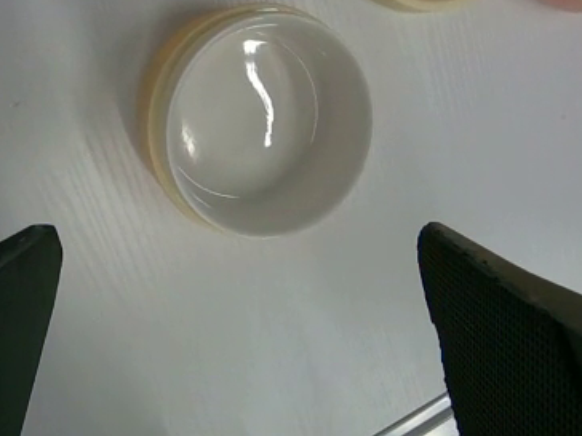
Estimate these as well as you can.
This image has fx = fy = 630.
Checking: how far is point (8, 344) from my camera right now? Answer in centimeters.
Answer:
11.6 cm
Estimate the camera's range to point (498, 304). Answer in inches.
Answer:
4.3 in
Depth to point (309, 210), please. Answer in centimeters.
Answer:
32.4 cm
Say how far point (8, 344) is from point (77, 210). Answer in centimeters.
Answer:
21.1 cm
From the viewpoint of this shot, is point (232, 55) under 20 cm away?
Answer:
no
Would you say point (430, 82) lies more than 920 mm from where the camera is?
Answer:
no
